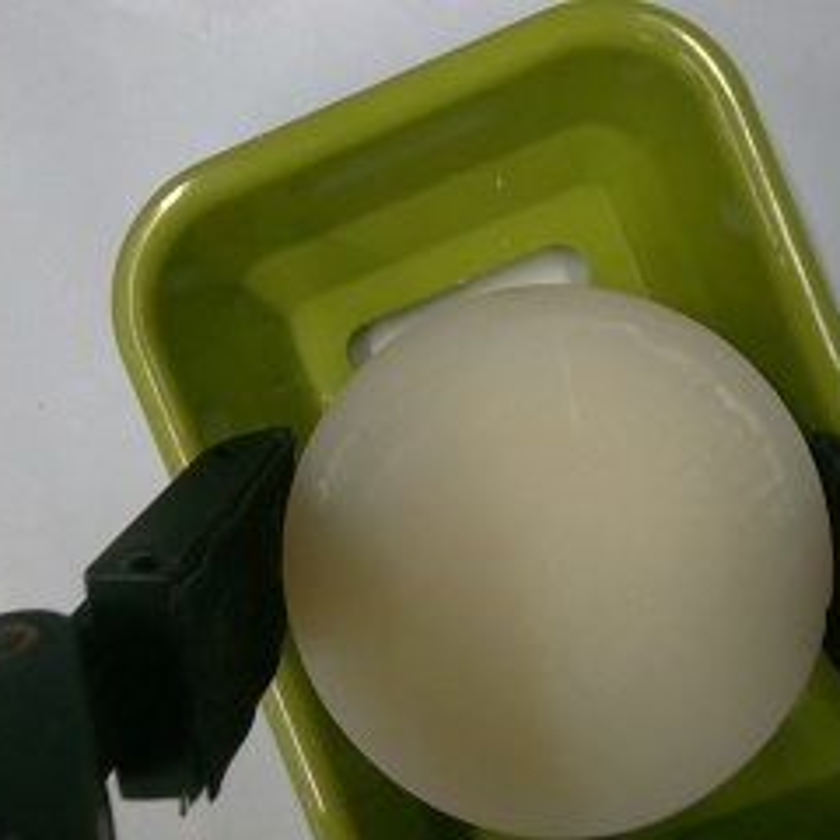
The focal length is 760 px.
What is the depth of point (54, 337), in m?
0.146
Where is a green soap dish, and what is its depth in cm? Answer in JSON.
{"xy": [568, 138], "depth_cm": 11.9}
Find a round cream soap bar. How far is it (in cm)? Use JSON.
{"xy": [558, 568], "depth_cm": 7.6}
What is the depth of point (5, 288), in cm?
14.7
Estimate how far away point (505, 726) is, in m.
0.077
